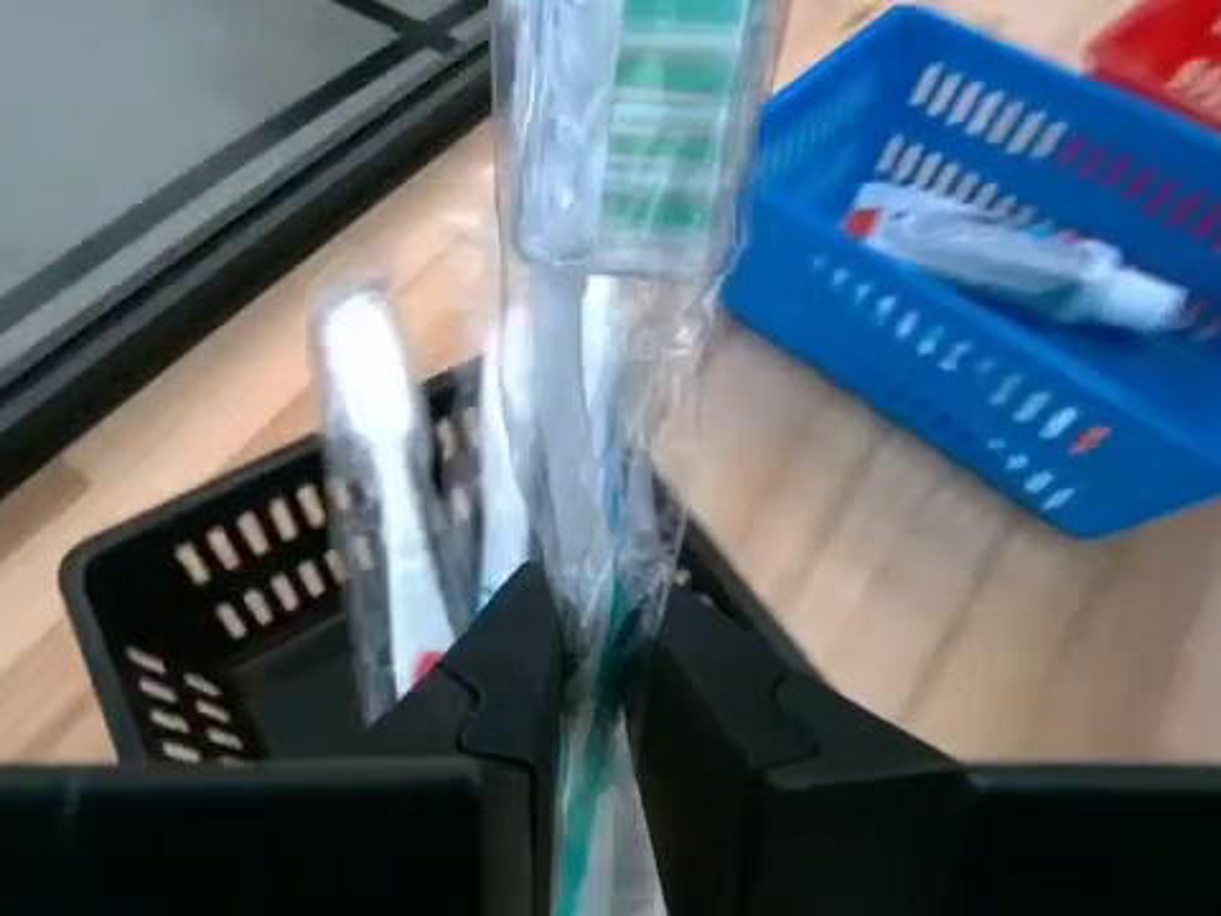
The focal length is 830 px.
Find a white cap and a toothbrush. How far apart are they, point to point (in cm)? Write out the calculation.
White cap: at (1138, 304), depth ~ 24.6 cm
Toothbrush: at (370, 398), depth ~ 15.5 cm
Difference in the image plane ~ 21.9 cm
Depth difference = 24.6 - 15.5 = 9.1 cm
Total distance = sqrt(difference in the image plane**2 + depth difference**2) = sqrt(21.9**2 + 9.1**2) = 23.7 cm
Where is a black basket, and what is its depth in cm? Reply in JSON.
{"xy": [199, 589], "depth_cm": 17.6}
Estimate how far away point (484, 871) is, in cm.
4.0
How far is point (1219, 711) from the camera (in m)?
0.200
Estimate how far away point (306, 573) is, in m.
0.192
